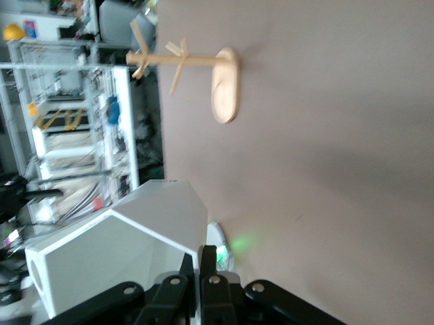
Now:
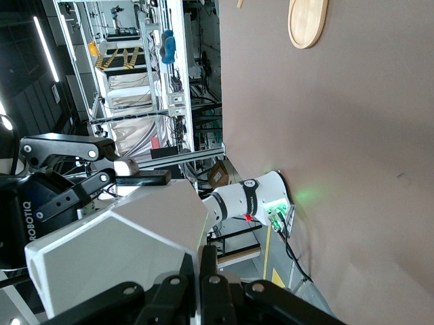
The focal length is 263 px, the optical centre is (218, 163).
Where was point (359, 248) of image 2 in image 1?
[282, 284]
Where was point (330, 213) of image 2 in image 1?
[258, 257]
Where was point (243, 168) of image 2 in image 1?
hidden
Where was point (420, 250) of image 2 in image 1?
[318, 276]
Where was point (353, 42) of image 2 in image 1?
[256, 121]
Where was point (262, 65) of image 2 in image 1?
[196, 133]
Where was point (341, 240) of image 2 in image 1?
[268, 279]
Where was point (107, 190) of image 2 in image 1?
hidden
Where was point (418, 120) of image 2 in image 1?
[301, 177]
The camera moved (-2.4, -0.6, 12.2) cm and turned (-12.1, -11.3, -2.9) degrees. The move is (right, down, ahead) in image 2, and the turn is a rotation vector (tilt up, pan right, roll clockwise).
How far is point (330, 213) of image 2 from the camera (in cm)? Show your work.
In image 1: (258, 257)
Lens distortion: small
With the camera's turn undone = (258, 257) rotated by (12.1, 11.3, 2.9) degrees = (306, 204)
Parallax in x = 306 - 330 = -24 px
Pixels from centre = 306 - 218 = 88 px
Depth = (focal length · move right - pixels from centre · move ahead) / parallax = (263 · (-2.4) - 88 · 12.2) / (-24) = (-631.2 - 1073.6) / (-24) = -1704.8 / (-24) = 71.0 cm
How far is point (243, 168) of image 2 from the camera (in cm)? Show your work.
In image 1: hidden, so can't triangulate
Depth by eye ≈ 136.3 cm
